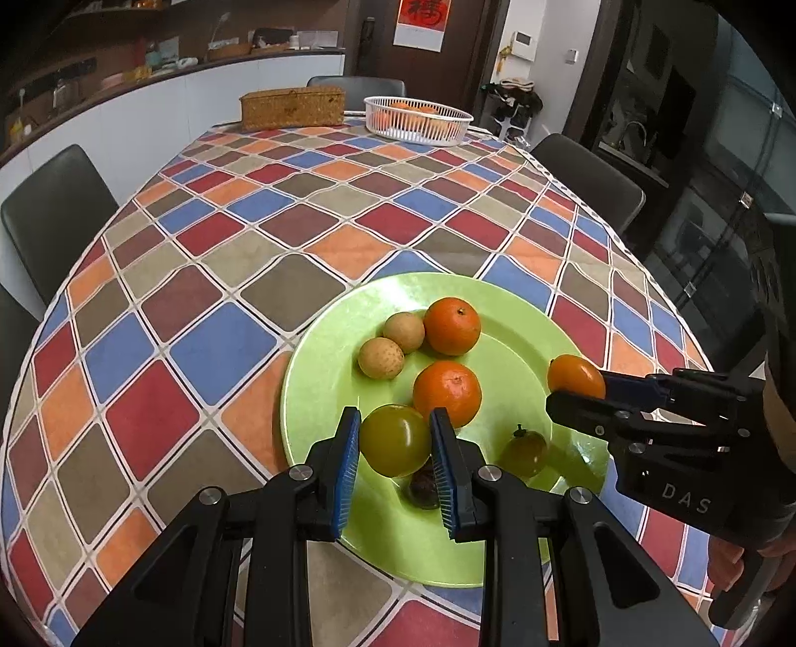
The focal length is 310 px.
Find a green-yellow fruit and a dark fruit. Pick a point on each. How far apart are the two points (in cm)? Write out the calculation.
Green-yellow fruit: pixel (396, 439), depth ≈ 10.6 cm
Dark fruit: pixel (423, 488), depth ≈ 14.0 cm
Difference across the image ≈ 4.1 cm
Depth difference = 14.0 - 10.6 = 3.4 cm
Straight-line distance = √(difference across the image² + depth difference²) = √(4.1² + 3.4²) = 5.3 cm
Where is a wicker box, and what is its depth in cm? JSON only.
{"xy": [292, 107], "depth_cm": 54.4}
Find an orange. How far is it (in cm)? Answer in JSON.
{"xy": [576, 376], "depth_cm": 14.5}
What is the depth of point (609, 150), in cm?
138.8
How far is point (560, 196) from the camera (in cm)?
51.9
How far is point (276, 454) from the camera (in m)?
0.16
